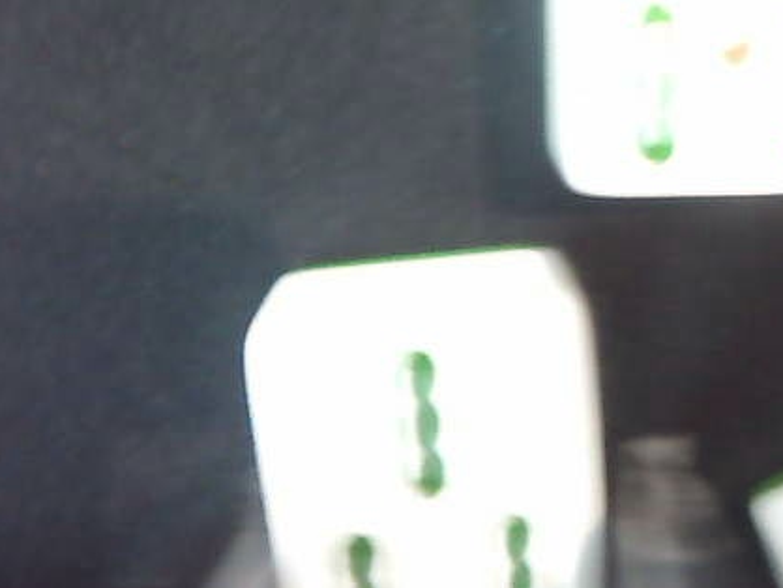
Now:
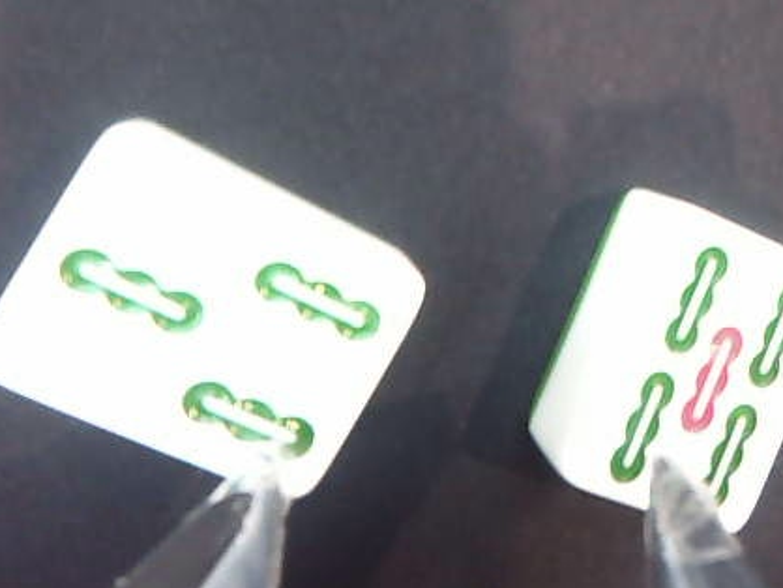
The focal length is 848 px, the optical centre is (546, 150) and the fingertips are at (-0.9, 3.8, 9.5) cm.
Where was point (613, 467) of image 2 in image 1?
[645, 151]
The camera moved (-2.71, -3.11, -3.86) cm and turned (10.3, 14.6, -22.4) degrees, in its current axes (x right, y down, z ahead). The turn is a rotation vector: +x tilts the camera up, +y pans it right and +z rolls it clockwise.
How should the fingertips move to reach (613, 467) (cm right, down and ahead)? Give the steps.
Match in image 1: (645, 151)
Lens distortion: small
Without the rotation = (645, 151) rotated by (-10.3, -14.6, 22.4) degrees = (394, 299)
Disparity in x = 394 - 613 = -219 px
Pixels from centre = 394 - 546 = -152 px
Depth = (focal length * move right - pixels from centre * move ahead) / disparity = (848 * (-2.71) - (-152) * (-3.86)) / (-219) = (-2298.08 - 586.72) / (-219) = -2884.8 / (-219) = 13.2 cm
Right of the camera = (x - centre x) * depth / focal length = (613 - 546) * 13.2 / 848 = 1.0 cm
Down from the camera = (y - centre y) * depth / focal length = (467 - 150) * 13.2 / 848 = 4.9 cm
From the fingertips = (right, down, depth) - fingertips = (1.0, 4.9, 13.2) - (-0.9, 3.8, 9.5) = (1.9, 1.1, 3.7) cm
Between the fingers? no
